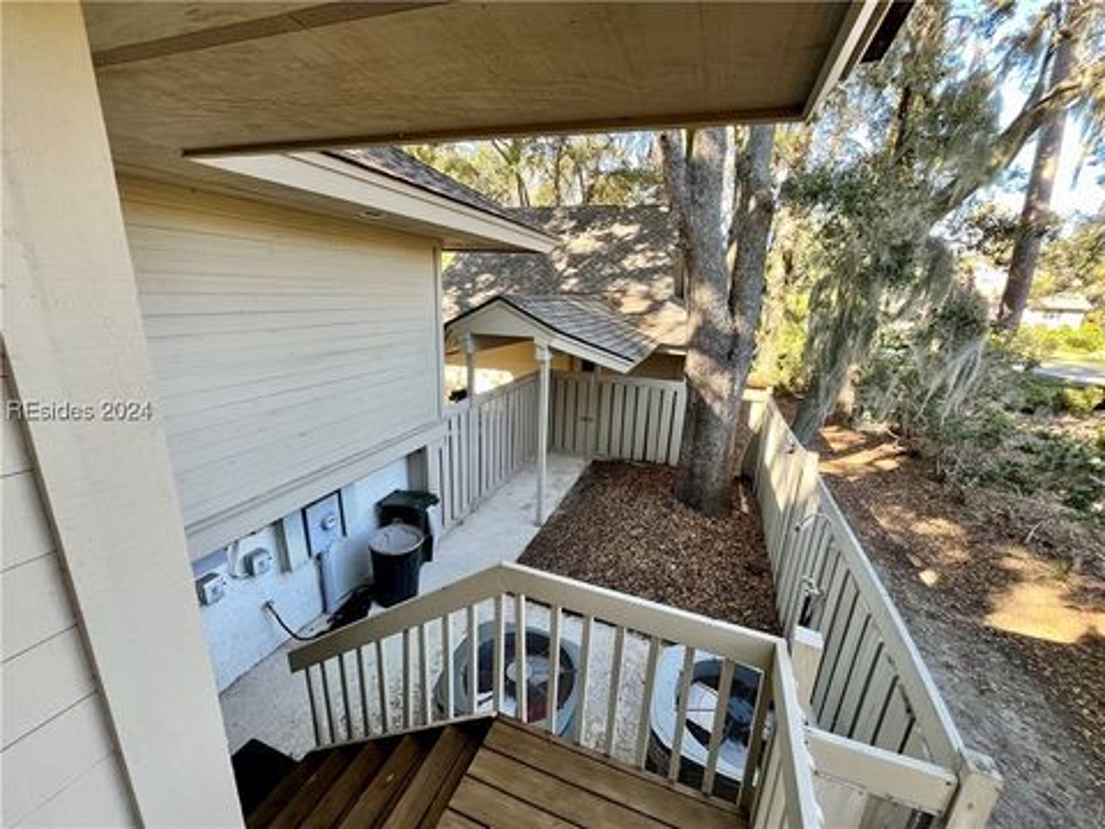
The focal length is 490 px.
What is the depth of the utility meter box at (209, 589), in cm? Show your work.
Endpoints: (211, 572), (211, 605)
Physical size ≈ 25.0 cm
Size in the image = 605 − 572 = 33 px
Distance from the camera = focal length × physical size / size in the image = 490 × 25.0 / 33 = 371.2 cm
